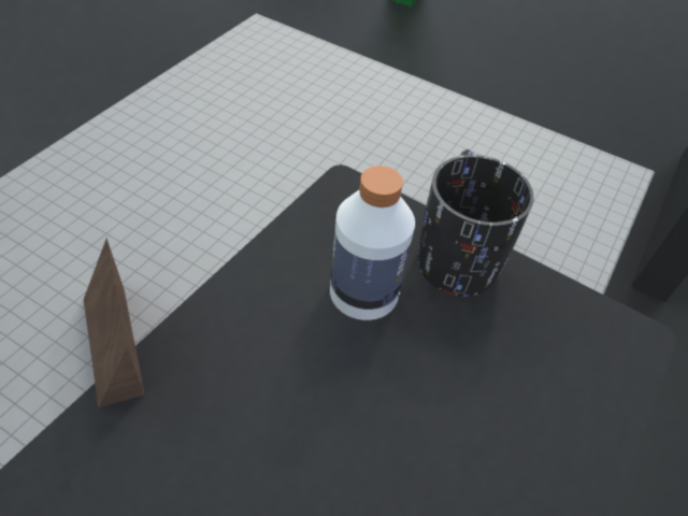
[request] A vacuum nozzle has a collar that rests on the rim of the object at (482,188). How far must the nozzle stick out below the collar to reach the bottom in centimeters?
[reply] 9
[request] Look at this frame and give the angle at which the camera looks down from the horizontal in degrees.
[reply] 49
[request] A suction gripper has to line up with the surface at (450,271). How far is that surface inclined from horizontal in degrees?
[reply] 87
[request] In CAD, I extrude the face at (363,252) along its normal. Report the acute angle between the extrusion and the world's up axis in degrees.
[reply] 89
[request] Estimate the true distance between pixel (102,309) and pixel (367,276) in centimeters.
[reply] 20
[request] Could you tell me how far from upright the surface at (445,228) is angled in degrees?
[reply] 0
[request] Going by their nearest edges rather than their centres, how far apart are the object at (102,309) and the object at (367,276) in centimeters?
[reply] 16
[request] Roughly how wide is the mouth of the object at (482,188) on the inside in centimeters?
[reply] 8
